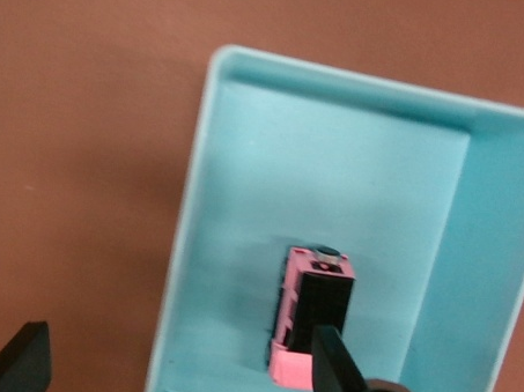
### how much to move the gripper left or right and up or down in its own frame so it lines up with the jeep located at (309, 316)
86 mm to the right / 72 mm down

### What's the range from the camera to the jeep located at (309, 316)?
about 348 mm

